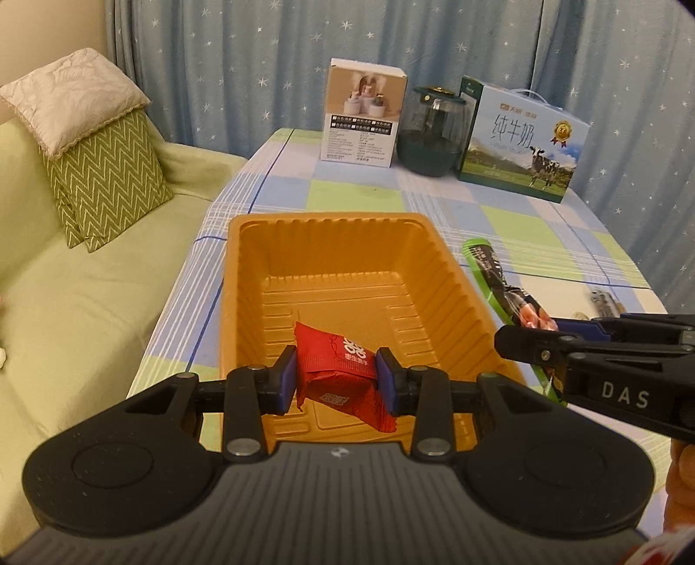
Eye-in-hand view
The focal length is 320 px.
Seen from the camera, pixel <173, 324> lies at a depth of 286 mm.
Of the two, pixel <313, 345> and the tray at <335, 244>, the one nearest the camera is pixel <313, 345>.
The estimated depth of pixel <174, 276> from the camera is 786 mm.
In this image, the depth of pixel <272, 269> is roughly 340 mm.
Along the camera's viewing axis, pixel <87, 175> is 723 mm out.
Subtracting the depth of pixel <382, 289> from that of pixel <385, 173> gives 216 mm.
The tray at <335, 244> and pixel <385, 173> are 289 mm apart.
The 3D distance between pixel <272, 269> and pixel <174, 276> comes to 577 mm.
